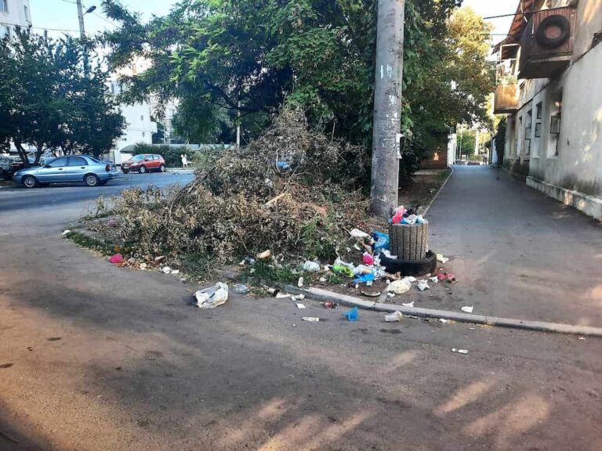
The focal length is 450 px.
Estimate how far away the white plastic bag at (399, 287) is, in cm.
594.9
